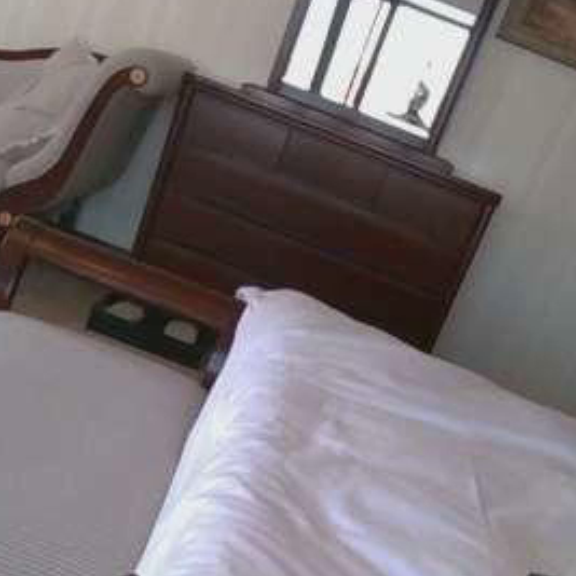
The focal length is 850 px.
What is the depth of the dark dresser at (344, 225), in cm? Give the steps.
Real span ≈ 113.6 cm
Edge pixels: (163, 165), (468, 266)
Span in the image = sqrt((468 - 163)^2 + (266 - 165)^2) = 321 px
Depth = focal length * real span / span in the image = 850 * 113.6 / 321 = 300.8 cm
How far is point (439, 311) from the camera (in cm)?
308.4
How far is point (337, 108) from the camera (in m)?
3.288
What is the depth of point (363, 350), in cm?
143.6
